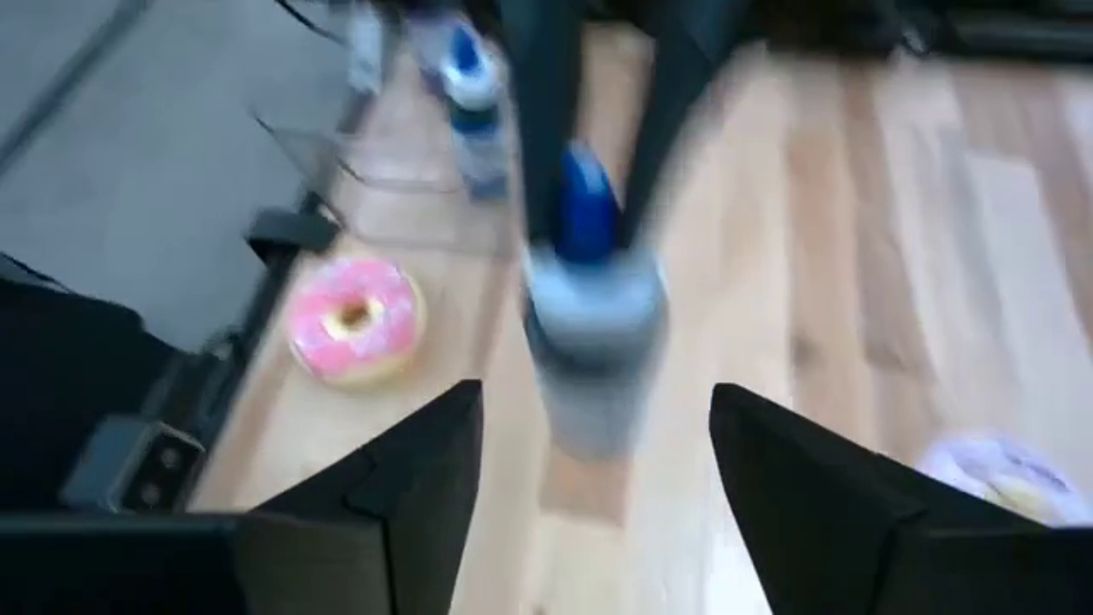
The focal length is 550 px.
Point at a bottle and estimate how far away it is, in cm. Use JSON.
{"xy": [472, 87], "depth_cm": 30.9}
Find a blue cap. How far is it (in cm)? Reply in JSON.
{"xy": [590, 205], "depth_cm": 10.0}
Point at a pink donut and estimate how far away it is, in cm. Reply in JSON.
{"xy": [359, 306], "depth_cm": 32.9}
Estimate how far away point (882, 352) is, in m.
0.33
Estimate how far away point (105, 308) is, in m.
0.67
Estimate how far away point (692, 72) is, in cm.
9.7
